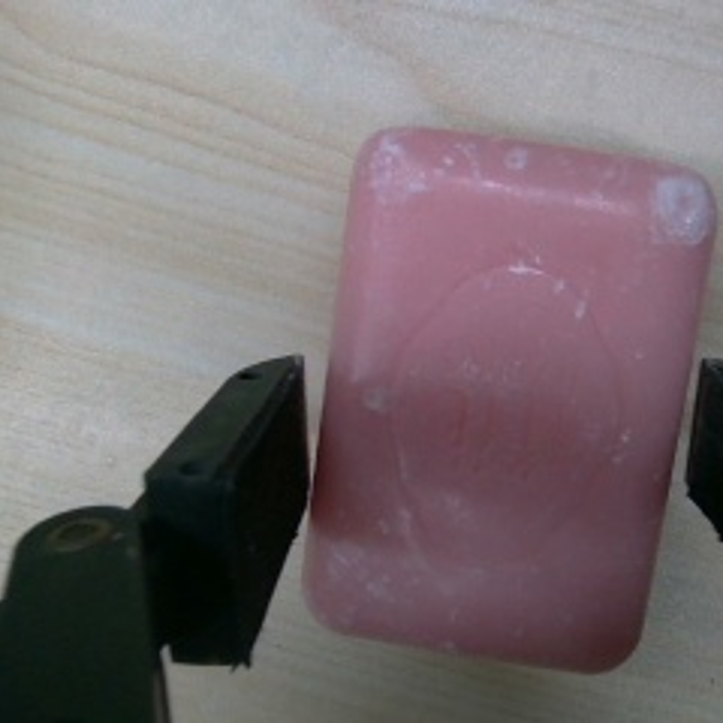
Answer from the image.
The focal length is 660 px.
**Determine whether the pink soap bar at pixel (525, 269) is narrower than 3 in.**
yes

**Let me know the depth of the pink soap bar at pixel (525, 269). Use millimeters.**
77 mm

